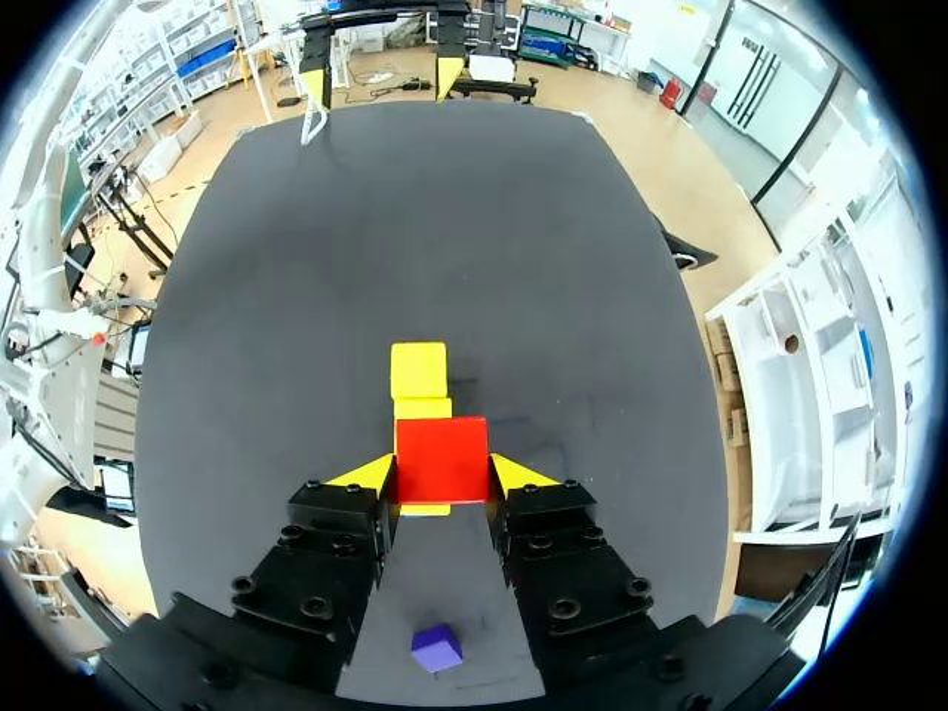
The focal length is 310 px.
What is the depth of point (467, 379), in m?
0.259
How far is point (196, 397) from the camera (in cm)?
23.4
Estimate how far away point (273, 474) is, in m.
0.219
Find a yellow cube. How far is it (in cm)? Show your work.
Position in the image: (419, 363)
Endpoints: (391, 371), (446, 371)
Apparent span = 446 - 391 = 55 px
Actual span ~ 3.0 cm
Depth = focal length * actual span / apparent span = 310 * 3.0 / 55 = 16.9 cm
